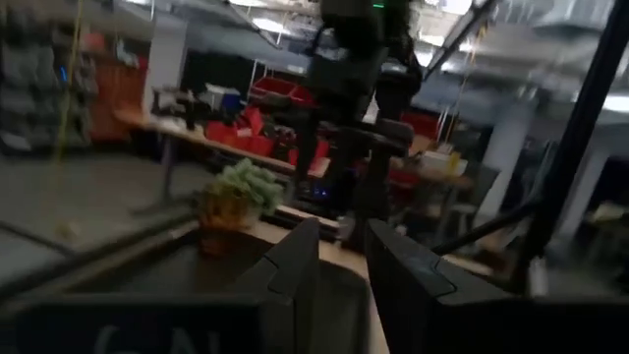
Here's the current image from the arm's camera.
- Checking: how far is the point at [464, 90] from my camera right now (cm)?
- The point at [464, 90] sits about 428.2 cm away.
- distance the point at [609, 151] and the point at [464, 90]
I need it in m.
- 1.876 m
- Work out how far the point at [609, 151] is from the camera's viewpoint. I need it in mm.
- The depth is 3884 mm.
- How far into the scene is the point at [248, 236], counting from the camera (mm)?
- 636 mm, roughly.
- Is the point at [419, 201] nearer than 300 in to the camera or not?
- Yep
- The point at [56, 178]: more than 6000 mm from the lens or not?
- Nope
